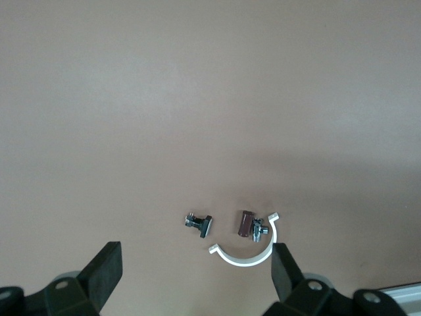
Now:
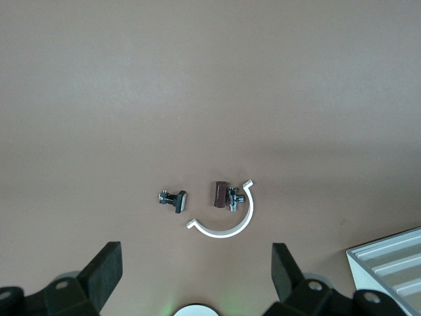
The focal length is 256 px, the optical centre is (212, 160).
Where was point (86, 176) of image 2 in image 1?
[117, 192]
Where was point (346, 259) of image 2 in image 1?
hidden
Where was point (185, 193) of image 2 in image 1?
[211, 218]
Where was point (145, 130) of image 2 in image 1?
[180, 154]
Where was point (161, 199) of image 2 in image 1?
[187, 221]
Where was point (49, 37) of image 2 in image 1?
[100, 58]
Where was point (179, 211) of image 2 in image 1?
[204, 236]
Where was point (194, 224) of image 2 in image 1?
[216, 250]
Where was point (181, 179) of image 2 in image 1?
[208, 204]
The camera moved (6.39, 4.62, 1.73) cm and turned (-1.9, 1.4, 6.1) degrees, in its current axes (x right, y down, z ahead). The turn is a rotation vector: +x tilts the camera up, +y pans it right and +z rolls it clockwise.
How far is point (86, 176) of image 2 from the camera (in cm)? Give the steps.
In image 1: (117, 192)
Lens distortion: small
With the camera's turn undone = (117, 192) rotated by (1.9, -1.4, -6.1) degrees = (114, 194)
Shift in x = 114 - 86 = 28 px
Pixels from centre = 114 - 212 = -98 px
Depth = (focal length * move right - pixels from centre * move ahead) / shift = (256 * 6.39 - (-98) * 1.73) / 28 = (1635.84 - (-169.54)) / 28 = 1805.38 / 28 = 64.5 cm
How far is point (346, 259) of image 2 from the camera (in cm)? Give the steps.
In image 1: hidden, so can't triangulate
Depth ≈ 68.3 cm
